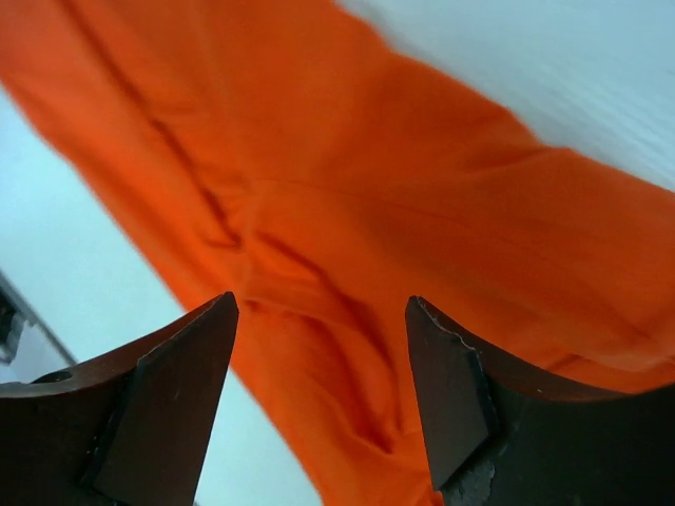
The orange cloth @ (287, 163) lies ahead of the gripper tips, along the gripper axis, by 11 centimeters.
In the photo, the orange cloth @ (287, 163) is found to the left of the gripper.
